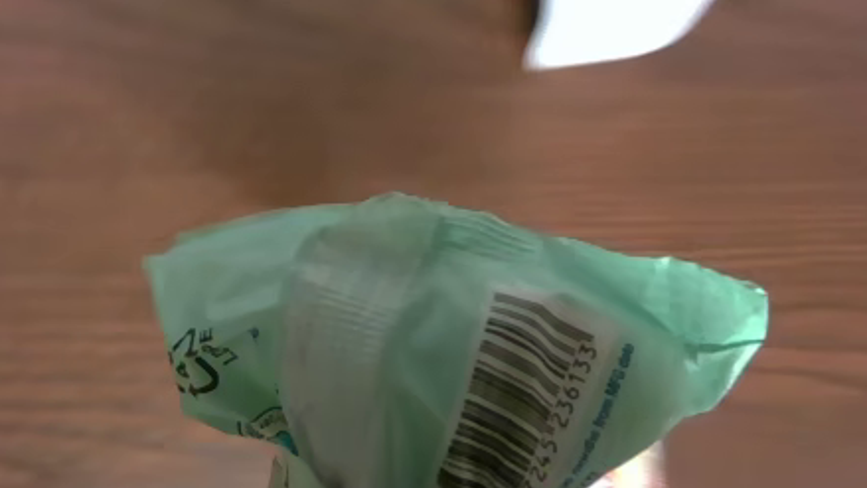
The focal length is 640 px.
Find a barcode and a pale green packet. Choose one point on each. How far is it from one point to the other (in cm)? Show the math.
Barcode: pixel (520, 400), depth ≈ 7.7 cm
Pale green packet: pixel (463, 356), depth ≈ 7.8 cm
Offset in the image plane ≈ 0.9 cm
Depth offset = 7.8 - 7.7 = 0.1 cm
Straight-line distance = sqrt(offset in the image plane^2 + depth offset^2) = sqrt(0.9^2 + 0.1^2) = 0.9 cm
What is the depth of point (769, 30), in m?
0.388
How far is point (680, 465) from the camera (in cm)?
34.7
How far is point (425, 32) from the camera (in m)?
0.347
